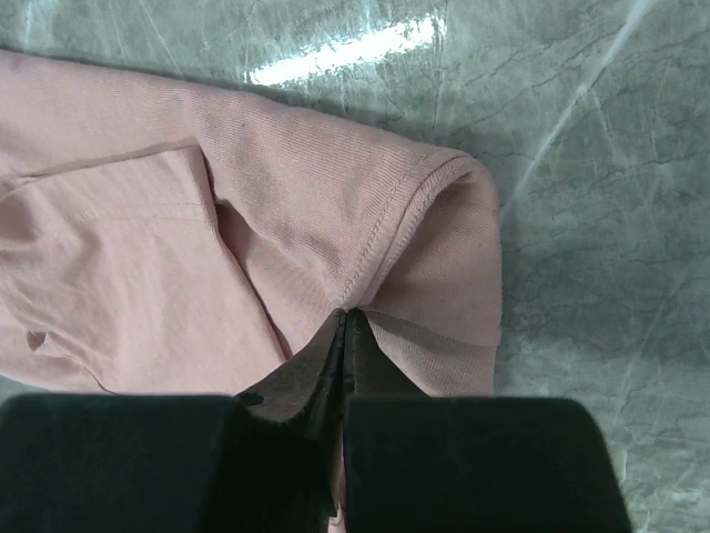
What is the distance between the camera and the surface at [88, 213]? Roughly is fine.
21 cm
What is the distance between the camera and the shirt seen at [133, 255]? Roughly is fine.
21 cm
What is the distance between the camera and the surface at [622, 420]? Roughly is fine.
14 cm
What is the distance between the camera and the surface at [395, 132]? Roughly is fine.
12 cm
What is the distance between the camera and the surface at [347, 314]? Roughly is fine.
14 cm
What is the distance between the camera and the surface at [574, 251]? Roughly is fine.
12 cm
